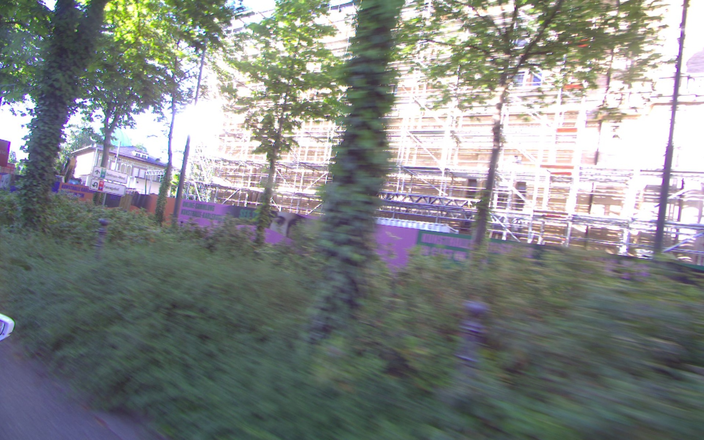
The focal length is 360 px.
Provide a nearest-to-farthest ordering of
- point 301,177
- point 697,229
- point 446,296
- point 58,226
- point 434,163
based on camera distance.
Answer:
point 446,296
point 58,226
point 697,229
point 434,163
point 301,177

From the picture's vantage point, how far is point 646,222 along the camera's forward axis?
1447 cm

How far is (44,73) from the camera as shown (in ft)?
19.1

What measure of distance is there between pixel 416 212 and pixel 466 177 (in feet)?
12.2

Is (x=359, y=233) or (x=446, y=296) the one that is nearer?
(x=359, y=233)

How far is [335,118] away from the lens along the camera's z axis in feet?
9.28

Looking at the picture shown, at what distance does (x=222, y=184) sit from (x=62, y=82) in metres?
26.9

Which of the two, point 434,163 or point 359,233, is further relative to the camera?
point 434,163

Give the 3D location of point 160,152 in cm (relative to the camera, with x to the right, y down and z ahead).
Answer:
(-755, -291, 1416)

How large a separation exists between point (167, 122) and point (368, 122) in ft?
46.5

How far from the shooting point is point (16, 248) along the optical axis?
4810 millimetres

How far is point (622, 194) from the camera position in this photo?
17.1 metres

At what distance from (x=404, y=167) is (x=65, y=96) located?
622 centimetres

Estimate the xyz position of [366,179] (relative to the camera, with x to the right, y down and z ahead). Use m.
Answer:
(0.10, -0.38, 2.82)

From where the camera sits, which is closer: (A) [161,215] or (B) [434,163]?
(A) [161,215]

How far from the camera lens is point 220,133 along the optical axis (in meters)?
28.6

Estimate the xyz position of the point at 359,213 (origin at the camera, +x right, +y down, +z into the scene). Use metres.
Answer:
(0.05, -0.12, 2.78)

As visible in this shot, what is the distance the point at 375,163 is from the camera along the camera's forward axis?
282cm

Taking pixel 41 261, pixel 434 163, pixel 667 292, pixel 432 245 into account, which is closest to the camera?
pixel 667 292

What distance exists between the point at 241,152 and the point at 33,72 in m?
25.5

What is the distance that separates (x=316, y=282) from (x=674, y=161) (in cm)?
602

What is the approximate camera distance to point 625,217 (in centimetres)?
1440

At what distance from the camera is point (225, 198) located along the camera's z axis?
28.1m
